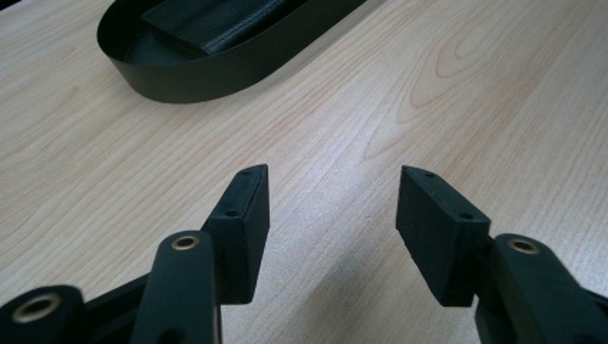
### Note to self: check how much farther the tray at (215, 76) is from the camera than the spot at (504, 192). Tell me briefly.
About 5.4 cm.

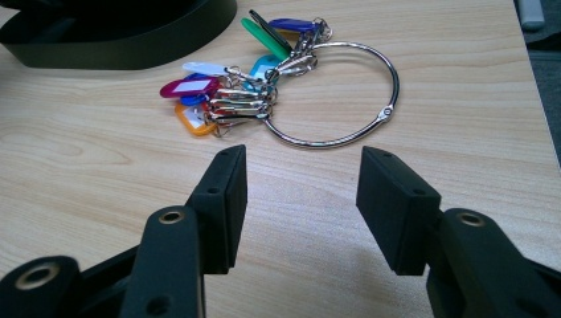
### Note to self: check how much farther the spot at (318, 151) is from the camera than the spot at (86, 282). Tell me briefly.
About 9.8 cm.

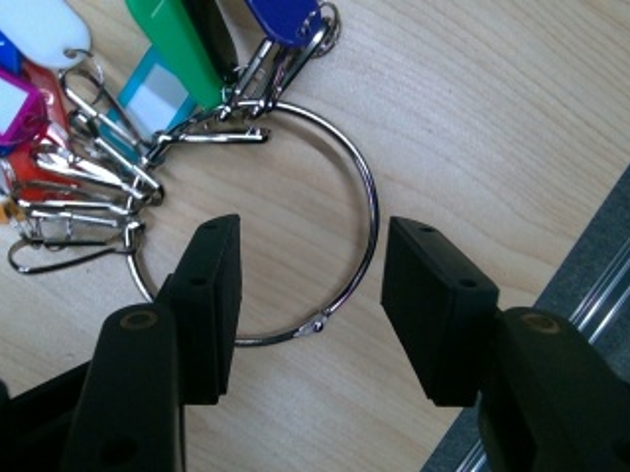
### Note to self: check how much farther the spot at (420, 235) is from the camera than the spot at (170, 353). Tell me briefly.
About 3.7 cm.

